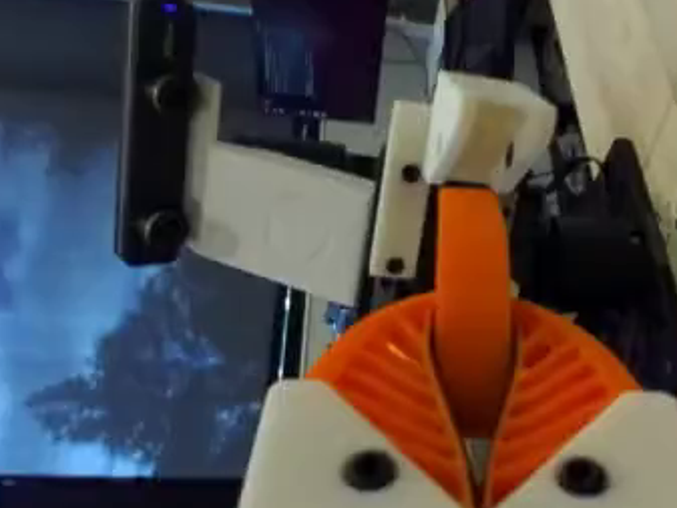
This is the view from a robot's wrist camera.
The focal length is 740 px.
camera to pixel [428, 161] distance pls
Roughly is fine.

About 279 millimeters.

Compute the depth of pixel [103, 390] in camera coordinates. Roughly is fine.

About 2443 millimeters.

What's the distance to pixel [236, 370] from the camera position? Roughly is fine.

The camera is 2504 millimeters from pixel [236, 370].

